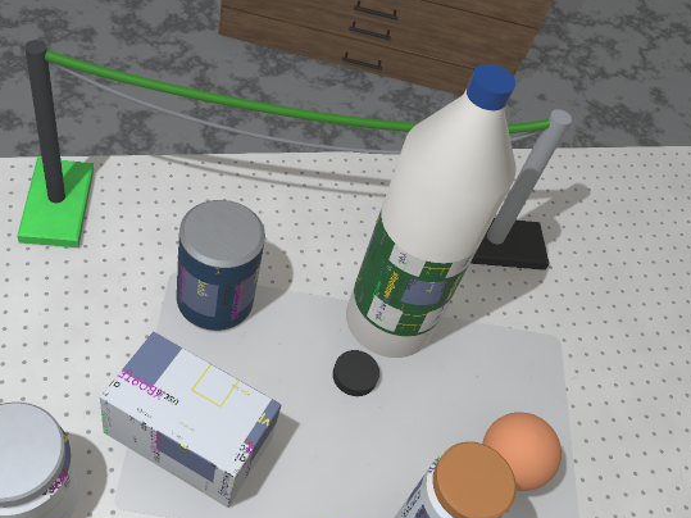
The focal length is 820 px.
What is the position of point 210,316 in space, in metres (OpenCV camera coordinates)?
(-0.123, 0.052, 0.742)

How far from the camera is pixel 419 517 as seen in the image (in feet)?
1.982

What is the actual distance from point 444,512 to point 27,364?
0.383 meters

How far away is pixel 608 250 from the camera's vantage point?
3.034 ft

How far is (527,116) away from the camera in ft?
8.074

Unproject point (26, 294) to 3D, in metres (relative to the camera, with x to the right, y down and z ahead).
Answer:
(-0.297, 0.033, 0.751)

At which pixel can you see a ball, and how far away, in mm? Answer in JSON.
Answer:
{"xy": [526, 448], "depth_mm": 685}

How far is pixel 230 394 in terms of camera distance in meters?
0.657

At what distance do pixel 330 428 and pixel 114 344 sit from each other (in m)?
0.210

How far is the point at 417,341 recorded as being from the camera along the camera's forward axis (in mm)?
772

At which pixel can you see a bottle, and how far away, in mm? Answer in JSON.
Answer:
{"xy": [433, 217], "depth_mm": 624}

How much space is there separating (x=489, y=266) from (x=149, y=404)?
40.4cm

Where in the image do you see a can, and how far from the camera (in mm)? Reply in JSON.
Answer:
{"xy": [218, 263], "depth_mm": 681}

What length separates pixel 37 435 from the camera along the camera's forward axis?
575mm

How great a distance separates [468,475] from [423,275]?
173 millimetres

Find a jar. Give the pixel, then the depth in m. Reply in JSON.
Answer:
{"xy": [453, 508], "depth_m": 0.562}

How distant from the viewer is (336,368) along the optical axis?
75.4 cm

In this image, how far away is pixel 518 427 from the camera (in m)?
0.695
